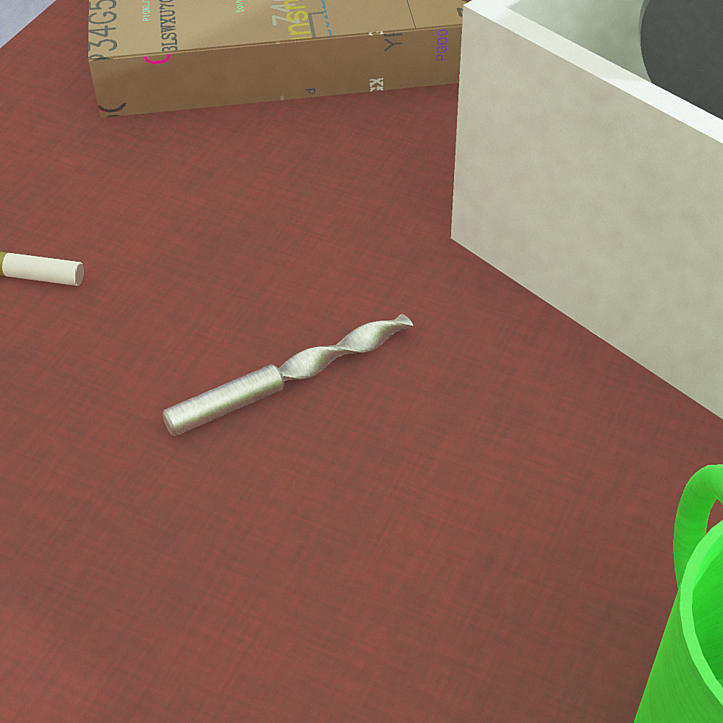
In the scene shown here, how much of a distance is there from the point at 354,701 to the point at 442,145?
298 millimetres

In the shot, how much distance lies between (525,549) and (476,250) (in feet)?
0.515

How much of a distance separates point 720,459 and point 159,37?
0.340 metres

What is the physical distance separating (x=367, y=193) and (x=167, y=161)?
10.1 centimetres

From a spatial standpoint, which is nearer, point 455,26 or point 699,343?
point 699,343

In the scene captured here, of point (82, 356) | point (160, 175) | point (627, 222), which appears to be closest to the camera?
point (627, 222)

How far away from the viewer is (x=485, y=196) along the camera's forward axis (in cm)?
52.2

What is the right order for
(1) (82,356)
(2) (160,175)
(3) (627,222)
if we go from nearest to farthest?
(3) (627,222) < (1) (82,356) < (2) (160,175)

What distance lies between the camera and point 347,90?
2.071 feet

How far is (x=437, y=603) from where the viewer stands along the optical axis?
0.430 metres

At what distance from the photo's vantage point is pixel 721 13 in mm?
437

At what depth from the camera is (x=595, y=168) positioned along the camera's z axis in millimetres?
462

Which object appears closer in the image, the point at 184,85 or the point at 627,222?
the point at 627,222

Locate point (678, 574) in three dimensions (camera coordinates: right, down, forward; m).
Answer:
(0.104, 0.070, 0.400)

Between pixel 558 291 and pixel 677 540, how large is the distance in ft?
0.500

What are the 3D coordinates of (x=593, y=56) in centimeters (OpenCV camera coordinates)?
(8.4, -11.1, 44.4)

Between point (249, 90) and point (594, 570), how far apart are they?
0.315m

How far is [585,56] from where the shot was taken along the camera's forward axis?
1.459 ft

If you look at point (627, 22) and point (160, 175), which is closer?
point (627, 22)

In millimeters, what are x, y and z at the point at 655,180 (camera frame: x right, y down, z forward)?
(106, -65, 442)

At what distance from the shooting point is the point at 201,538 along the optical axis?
45.0 cm

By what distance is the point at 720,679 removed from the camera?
0.405m

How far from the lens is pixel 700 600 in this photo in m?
0.352
